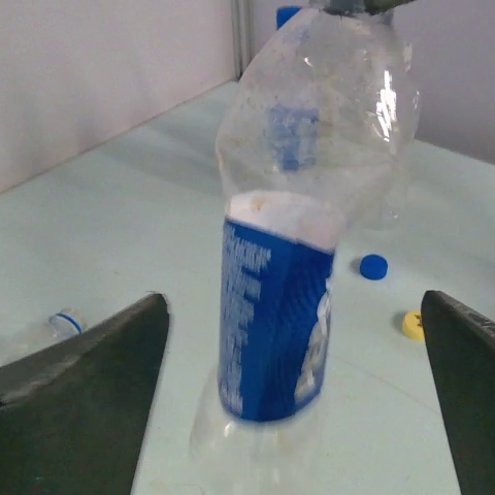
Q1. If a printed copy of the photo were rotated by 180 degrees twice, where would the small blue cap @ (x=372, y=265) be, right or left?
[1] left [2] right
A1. [2]

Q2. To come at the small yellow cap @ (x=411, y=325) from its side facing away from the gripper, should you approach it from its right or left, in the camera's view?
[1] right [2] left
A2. [1]

